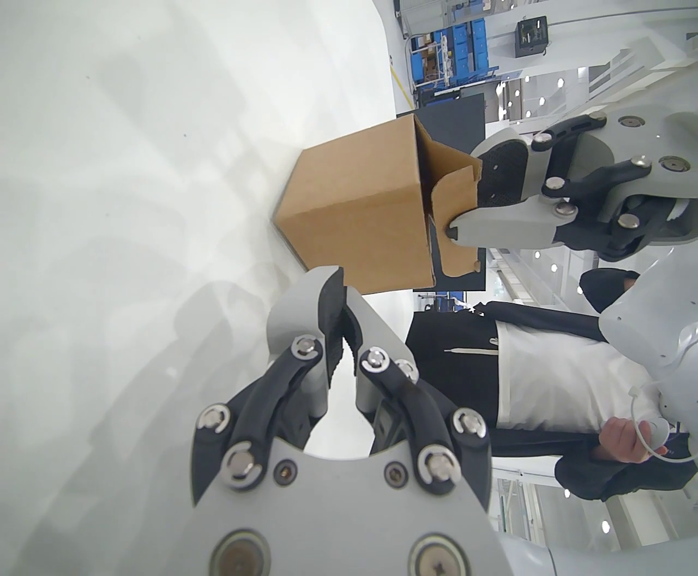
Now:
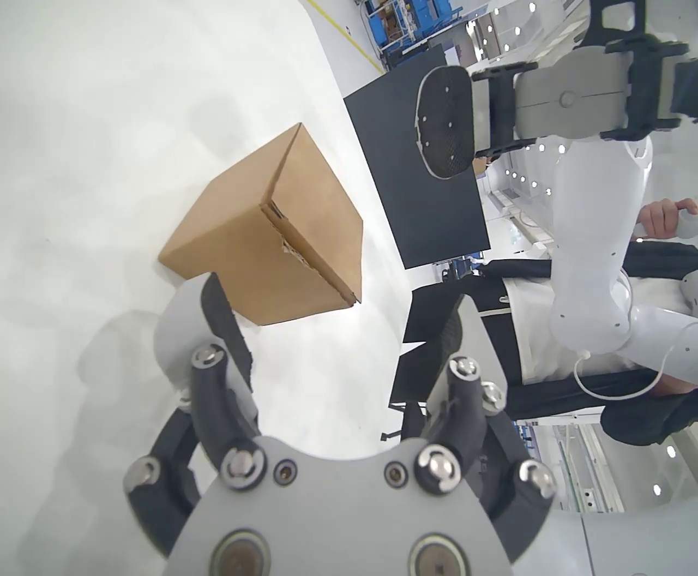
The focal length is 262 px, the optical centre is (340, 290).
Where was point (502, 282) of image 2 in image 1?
[495, 325]
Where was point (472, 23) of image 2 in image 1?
[503, 84]
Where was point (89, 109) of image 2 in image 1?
[227, 36]
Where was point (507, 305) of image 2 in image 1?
[495, 347]
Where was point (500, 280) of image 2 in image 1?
[493, 322]
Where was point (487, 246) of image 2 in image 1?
[483, 288]
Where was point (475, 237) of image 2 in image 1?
[472, 277]
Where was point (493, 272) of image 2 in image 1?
[490, 313]
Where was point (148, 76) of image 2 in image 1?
[273, 30]
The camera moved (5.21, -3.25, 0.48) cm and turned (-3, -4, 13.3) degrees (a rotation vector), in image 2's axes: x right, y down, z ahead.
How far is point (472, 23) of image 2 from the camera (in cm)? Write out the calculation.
Match in image 1: (503, 84)
Lens distortion: too large to triangulate
Depth by eye ≈ 517.7 cm
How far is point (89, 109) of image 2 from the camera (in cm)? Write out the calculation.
Match in image 1: (227, 36)
Lens distortion: too large to triangulate
Depth by eye ≈ 12.9 cm
